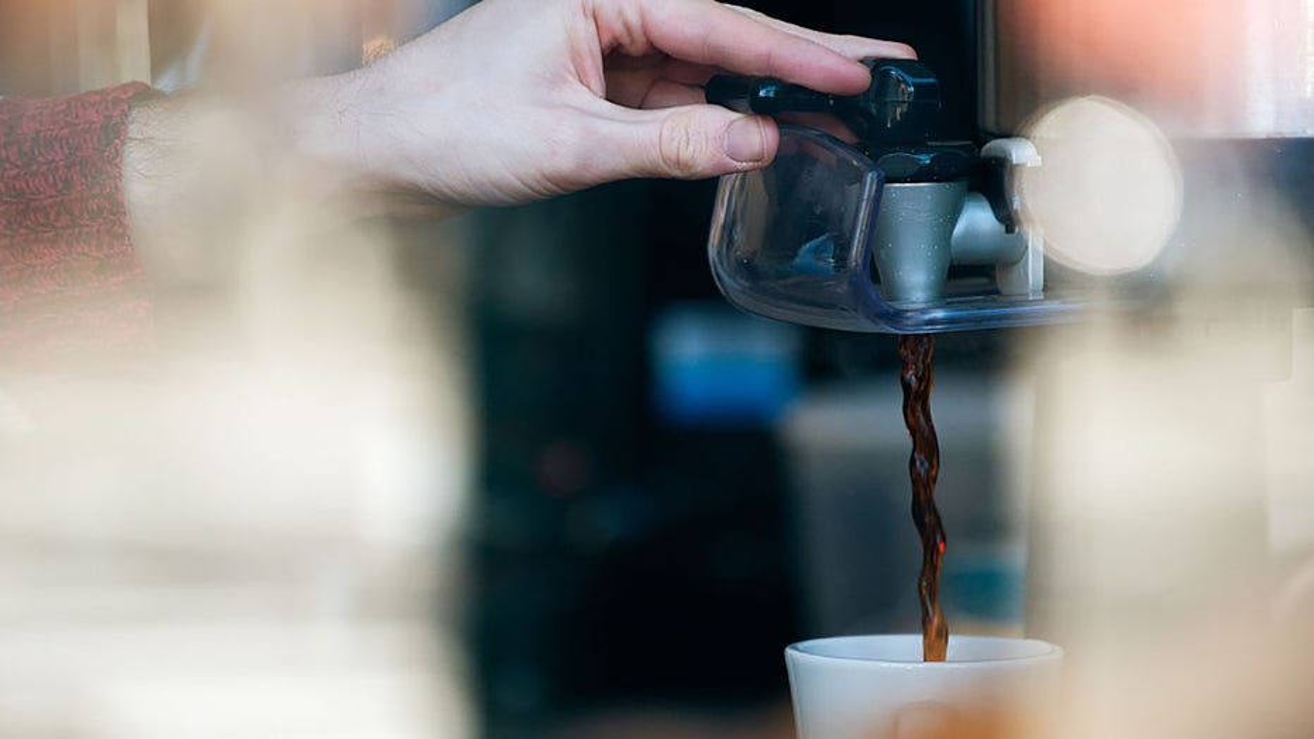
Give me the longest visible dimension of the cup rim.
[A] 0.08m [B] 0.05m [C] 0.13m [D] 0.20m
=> [A]
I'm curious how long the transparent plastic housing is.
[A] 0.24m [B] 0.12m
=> [B]
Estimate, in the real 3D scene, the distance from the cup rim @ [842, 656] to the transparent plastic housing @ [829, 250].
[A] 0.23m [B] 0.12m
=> [B]
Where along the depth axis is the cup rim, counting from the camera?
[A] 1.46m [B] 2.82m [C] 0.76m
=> [C]
